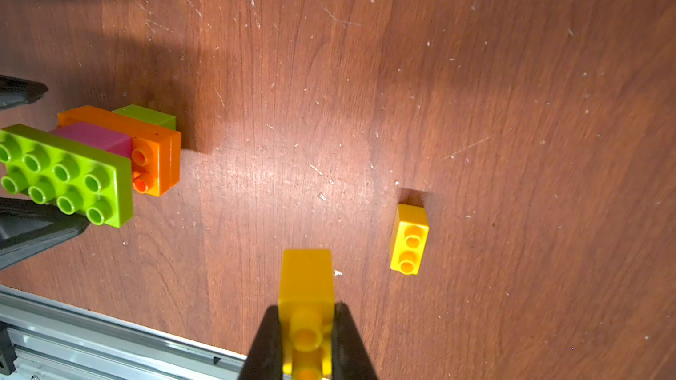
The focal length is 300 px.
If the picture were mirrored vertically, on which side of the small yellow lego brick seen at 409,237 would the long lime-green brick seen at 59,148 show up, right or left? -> Left.
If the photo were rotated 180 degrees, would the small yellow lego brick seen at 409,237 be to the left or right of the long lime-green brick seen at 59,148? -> Left.
